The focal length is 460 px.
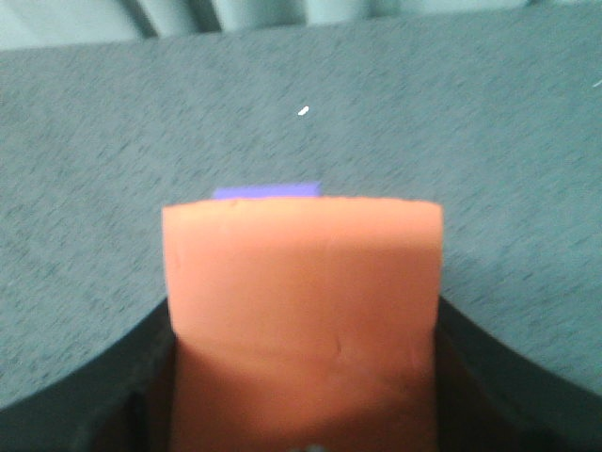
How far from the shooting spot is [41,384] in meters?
0.281

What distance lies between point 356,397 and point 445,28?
37.0 centimetres

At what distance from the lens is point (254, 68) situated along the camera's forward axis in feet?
1.297

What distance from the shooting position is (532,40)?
0.370 meters

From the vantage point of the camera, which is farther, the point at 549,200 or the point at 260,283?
the point at 549,200

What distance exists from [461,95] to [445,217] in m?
0.107

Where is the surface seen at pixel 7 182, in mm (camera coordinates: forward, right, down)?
(367, -233, -18)

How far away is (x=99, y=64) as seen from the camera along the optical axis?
424 millimetres

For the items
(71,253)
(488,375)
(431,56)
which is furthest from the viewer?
(431,56)

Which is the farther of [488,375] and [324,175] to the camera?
[324,175]

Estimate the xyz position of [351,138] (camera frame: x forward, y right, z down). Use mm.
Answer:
(343, 37, -49)

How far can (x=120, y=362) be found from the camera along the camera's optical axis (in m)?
0.079

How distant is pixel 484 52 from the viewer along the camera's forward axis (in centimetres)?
37.0

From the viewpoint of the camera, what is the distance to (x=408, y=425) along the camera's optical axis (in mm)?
90

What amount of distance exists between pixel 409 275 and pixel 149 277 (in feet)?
0.828

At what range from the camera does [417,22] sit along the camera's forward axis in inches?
15.71

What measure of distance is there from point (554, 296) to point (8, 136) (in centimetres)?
42.7

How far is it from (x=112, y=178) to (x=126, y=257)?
0.071 meters

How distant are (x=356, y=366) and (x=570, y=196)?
0.267m

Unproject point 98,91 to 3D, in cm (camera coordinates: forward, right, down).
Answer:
(40.6, -17.8, -9.9)

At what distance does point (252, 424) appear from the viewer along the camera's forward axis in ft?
0.288

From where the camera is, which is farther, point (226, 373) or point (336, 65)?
point (336, 65)

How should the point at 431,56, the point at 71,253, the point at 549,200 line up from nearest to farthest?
the point at 549,200
the point at 71,253
the point at 431,56
